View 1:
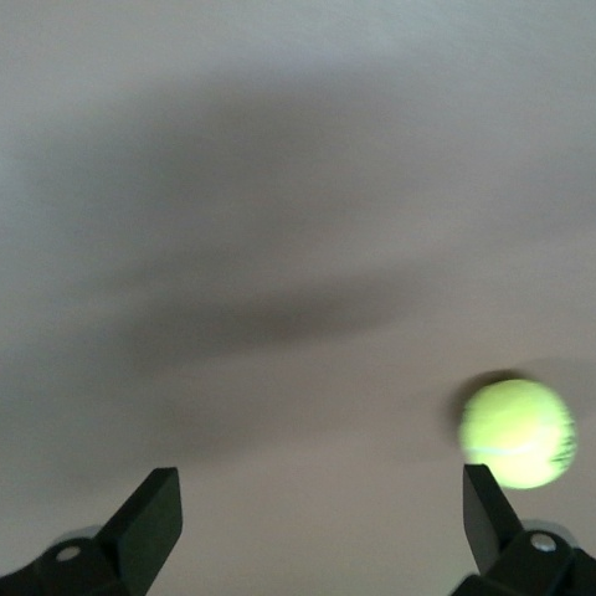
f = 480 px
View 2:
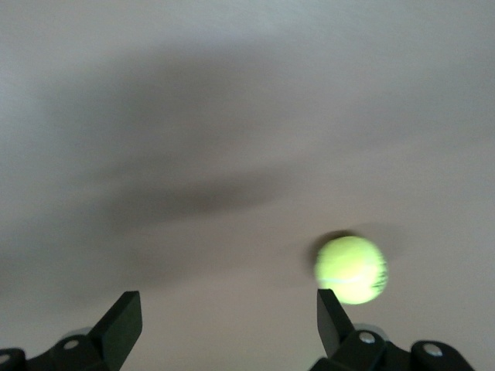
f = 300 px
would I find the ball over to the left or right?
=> right
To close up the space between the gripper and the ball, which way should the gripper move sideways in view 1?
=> right
